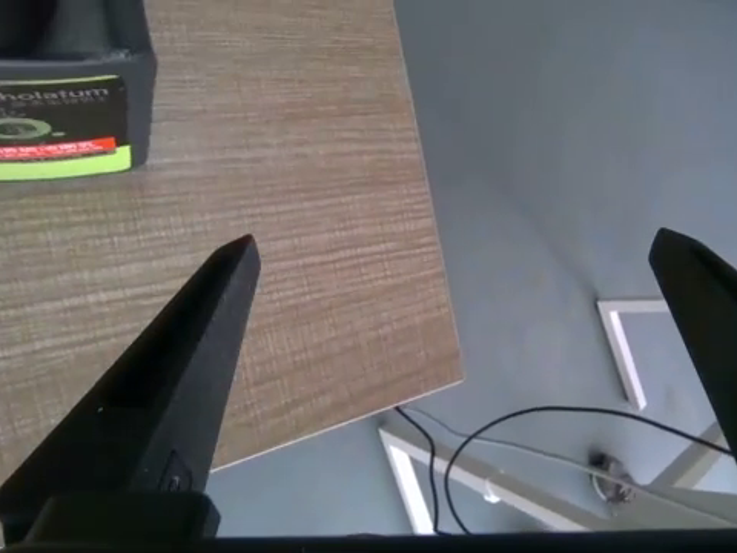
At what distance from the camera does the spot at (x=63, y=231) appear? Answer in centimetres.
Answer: Approximately 18.4 centimetres
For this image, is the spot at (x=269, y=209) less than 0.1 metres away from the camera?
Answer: No
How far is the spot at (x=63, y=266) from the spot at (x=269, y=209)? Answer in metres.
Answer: Approximately 0.076 metres
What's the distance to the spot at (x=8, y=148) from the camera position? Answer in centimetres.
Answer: Approximately 13.9 centimetres
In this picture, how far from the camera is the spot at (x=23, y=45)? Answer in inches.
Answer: Approximately 3.8 inches
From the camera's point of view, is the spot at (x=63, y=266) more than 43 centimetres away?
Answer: No
